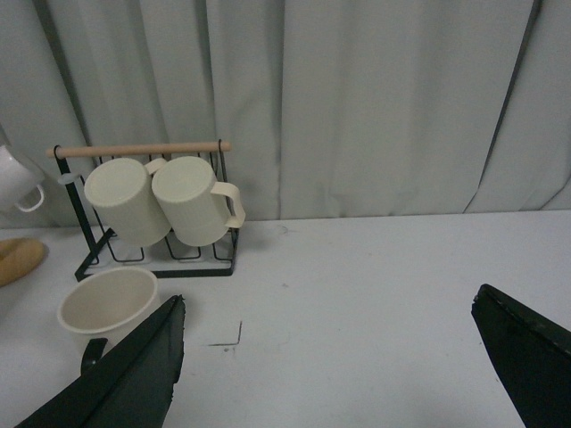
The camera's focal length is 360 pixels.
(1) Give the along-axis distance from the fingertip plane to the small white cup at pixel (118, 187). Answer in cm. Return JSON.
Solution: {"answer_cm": 29.9}
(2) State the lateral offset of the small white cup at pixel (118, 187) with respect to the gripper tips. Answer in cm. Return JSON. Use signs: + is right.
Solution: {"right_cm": -20.5}
